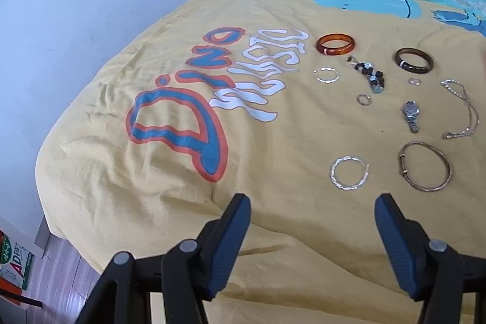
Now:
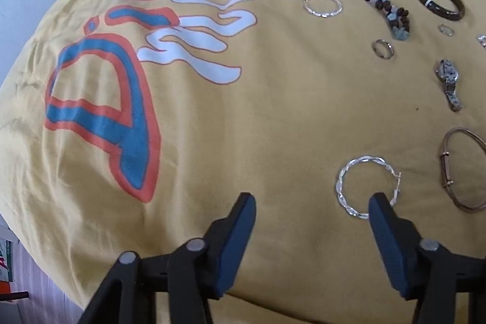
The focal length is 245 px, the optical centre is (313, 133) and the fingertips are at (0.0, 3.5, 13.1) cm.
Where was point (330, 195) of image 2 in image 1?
[327, 177]
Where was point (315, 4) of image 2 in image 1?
[322, 75]
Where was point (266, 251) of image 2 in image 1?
[289, 203]
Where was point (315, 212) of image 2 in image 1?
[317, 185]
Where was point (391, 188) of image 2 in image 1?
[362, 172]
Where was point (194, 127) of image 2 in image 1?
[251, 143]
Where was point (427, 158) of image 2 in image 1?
[389, 158]
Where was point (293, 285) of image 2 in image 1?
[305, 222]
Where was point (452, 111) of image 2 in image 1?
[412, 133]
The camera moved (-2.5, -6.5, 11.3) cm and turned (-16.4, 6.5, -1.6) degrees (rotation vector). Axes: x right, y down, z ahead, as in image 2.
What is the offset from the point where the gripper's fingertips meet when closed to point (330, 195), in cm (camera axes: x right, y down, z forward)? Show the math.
In image 1: (327, 177)
Lens distortion: small
Corrected for the turn = (327, 177) rotated by (16.4, -6.5, 1.6) degrees = (299, 106)
Parallax in y = 106 − 195 = -89 px
Pixels from centre = 106 − 133 = -27 px
Depth = (focal length × move down − pixels from centre × move ahead) / parallax = (245 × (-6.5) − (-27) × 11.3) / (-89) = (-1592.5 − (-305.1)) / (-89) = -1287.4 / (-89) = 14.5 cm
Right of the camera = (x − centre x) × depth / focal length = (330 − 313) × 14.5 / 245 = 1.0 cm
Down from the camera = (y − centre y) × depth / focal length = (195 − 133) × 14.5 / 245 = 3.7 cm
Offset = (right, down, depth) − fingertips = (1.0, 3.7, 14.5) − (0.0, 3.5, 13.1) = (1.0, 0.2, 1.4) cm
Between the fingers? maybe
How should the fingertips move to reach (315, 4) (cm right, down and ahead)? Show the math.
In image 1: (322, 75)
Lens distortion: significant, but it mostly cancels in the depth
Corrected for the turn = (322, 75) rotated by (16.4, -6.5, 1.6) degrees = (296, -7)
Parallax in x = 296 − 315 = -19 px
Pixels from centre = 296 − 313 = -17 px
Depth = (focal length × move right − pixels from centre × move ahead) / parallax = (245 × (-2.5) − (-17) × 11.3) / (-19) = (-612.5 − (-192.1)) / (-19) = -420.4 / (-19) = 22.1 cm
Right of the camera ≈ 0.3 cm
Down from the camera ≈ -12.9 cm
Offset = (right, down, depth) − fingertips = (0.3, -12.9, 22.1) − (0.0, 3.5, 13.1) = (0.3, -16.4, 9.0) cm
Between the fingers? no
